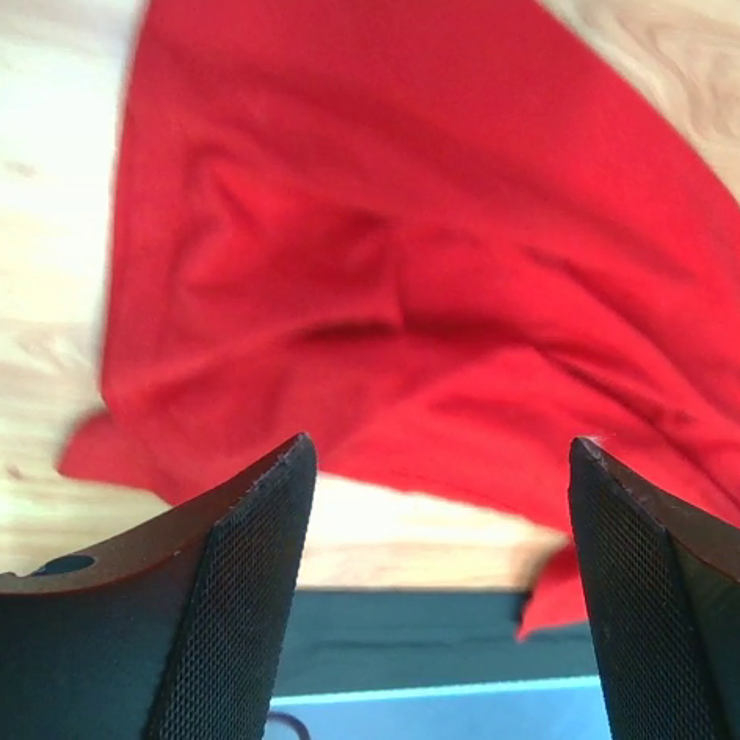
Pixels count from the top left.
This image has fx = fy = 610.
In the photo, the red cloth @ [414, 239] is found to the left of the gripper.
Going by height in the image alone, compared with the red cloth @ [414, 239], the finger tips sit lower.
